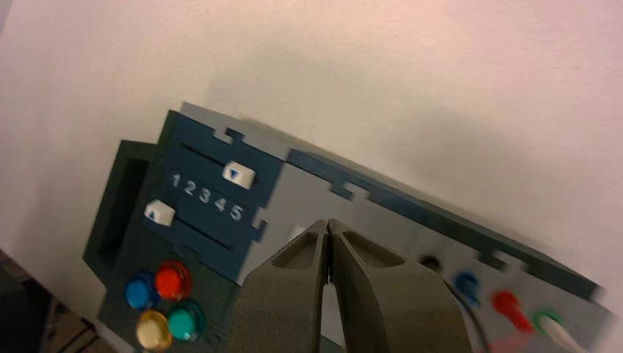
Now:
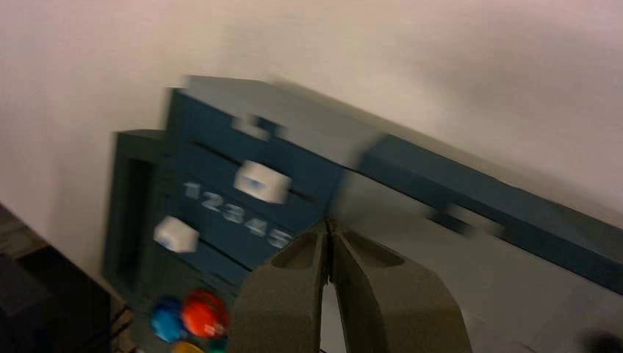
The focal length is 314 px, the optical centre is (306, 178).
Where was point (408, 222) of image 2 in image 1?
[320, 195]
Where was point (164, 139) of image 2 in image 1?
[160, 143]
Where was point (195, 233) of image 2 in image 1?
[172, 211]
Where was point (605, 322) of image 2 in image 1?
[427, 250]
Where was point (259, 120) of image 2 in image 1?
[228, 130]
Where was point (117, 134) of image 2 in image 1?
[120, 140]
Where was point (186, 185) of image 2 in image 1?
[171, 176]
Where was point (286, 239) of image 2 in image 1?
[241, 212]
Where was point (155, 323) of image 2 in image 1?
[127, 294]
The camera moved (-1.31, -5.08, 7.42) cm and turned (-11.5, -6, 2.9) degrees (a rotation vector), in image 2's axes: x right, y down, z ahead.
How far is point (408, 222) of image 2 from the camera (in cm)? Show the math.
Match in image 1: (320, 195)
Lens distortion: small
With the camera's turn undone = (320, 195) rotated by (11.5, 6, -2.9) degrees = (353, 130)
Shift in y = 130 - 222 = -92 px
Pixels from centre = 130 - 178 = -48 px
Depth = (focal length * move down - pixels from centre * move ahead) / shift = (314 * (-5.08) - (-48) * 7.42) / (-92) = (-1595.12 - (-356.16)) / (-92) = -1238.96 / (-92) = 13.5 cm
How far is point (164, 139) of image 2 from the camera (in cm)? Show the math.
Match in image 1: (160, 143)
Lens distortion: small
With the camera's turn undone = (160, 143) rotated by (11.5, 6, -2.9) degrees = (190, 87)
Shift in y = 87 - 139 = -52 px
Pixels from centre = 87 - 178 = -91 px
Depth = (focal length * move down - pixels from centre * move ahead) / shift = (314 * (-5.08) - (-91) * 7.42) / (-52) = (-1595.12 - (-675.22)) / (-52) = -919.9 / (-52) = 17.7 cm
